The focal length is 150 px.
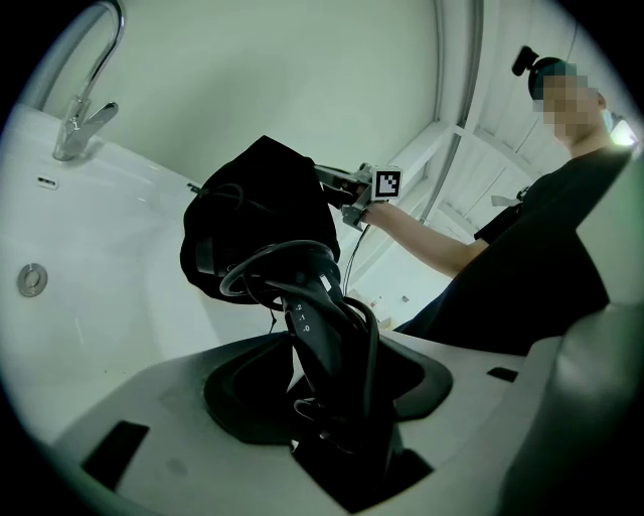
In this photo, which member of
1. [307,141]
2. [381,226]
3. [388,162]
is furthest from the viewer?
[388,162]

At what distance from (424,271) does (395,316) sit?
113.7cm

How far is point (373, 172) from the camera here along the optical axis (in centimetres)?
26.2

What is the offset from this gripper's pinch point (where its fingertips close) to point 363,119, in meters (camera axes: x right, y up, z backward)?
(0.211, 0.811, -0.541)

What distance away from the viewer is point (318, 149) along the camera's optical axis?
65.4 cm

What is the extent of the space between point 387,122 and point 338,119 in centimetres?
45.1

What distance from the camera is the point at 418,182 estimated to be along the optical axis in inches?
74.45

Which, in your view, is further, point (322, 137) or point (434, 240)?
point (322, 137)

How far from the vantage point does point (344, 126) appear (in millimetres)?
628

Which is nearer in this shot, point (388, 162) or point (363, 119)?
point (363, 119)

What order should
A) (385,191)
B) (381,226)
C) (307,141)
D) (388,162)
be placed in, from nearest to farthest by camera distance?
1. (385,191)
2. (381,226)
3. (307,141)
4. (388,162)

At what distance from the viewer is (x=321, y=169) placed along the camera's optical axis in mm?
285

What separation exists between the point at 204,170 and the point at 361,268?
8.403 ft

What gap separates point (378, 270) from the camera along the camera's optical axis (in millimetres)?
3096

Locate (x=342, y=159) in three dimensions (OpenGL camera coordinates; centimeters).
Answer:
(11.0, 57.2, -79.8)

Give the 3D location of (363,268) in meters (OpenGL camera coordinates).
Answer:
(0.731, -0.209, -2.724)

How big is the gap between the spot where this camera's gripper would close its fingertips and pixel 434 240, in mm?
312

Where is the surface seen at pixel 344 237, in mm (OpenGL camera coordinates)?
(163, 156, -1176)

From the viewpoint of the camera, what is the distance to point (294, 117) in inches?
18.38

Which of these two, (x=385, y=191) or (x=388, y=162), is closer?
(x=385, y=191)

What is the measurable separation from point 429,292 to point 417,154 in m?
2.787

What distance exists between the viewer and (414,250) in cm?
31.7

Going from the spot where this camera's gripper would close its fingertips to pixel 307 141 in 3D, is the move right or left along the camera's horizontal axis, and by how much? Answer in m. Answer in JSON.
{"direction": "left", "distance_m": 0.082}

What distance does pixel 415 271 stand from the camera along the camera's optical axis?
2.941m

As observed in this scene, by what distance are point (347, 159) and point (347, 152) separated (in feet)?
0.165

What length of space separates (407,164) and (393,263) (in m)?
2.329
